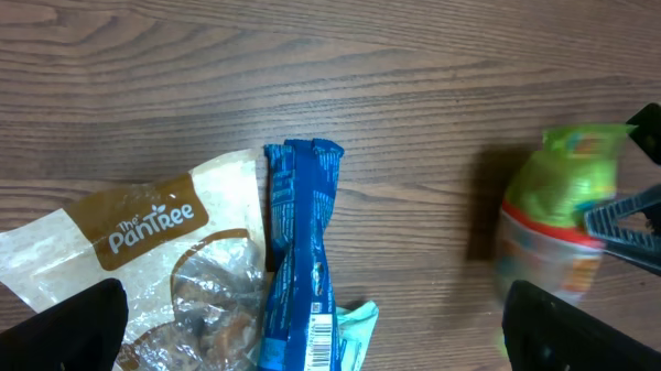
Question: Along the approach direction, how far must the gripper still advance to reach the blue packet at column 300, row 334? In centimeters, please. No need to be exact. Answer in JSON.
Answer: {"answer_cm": 8}

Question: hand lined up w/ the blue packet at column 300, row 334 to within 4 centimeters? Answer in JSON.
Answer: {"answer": false}

